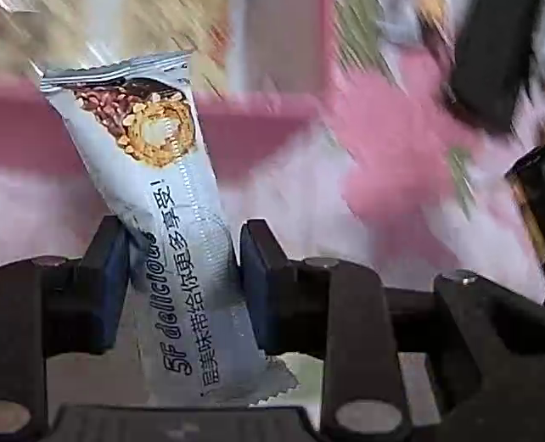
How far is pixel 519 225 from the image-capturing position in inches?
14.18

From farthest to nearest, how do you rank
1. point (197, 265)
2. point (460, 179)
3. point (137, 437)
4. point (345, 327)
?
point (460, 179), point (197, 265), point (345, 327), point (137, 437)

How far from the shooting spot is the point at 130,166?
0.459 feet

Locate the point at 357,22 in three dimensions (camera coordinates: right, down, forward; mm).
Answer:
(50, -109, 344)

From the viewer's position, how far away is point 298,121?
218 millimetres

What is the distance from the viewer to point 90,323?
3.98 inches

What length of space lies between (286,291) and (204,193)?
0.04 m

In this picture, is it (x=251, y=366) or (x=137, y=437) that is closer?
(x=137, y=437)

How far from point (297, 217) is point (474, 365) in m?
0.23

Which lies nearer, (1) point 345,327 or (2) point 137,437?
(2) point 137,437

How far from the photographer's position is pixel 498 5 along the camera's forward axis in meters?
0.37

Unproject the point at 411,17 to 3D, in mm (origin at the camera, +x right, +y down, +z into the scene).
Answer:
(80, -111, 339)

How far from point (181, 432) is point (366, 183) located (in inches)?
10.71

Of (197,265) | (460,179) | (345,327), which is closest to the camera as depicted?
(345,327)

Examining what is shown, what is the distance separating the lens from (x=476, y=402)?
0.230ft

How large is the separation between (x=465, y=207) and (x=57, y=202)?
0.708 ft

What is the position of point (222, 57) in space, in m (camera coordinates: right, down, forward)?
(-0.022, -0.073, 0.278)

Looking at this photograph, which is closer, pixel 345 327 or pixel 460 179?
pixel 345 327

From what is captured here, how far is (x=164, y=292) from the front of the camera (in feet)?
0.47

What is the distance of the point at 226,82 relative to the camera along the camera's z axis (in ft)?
0.92

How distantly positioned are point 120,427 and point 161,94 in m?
0.09

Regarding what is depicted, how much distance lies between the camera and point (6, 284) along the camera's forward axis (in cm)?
9.3

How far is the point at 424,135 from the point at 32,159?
0.681 ft
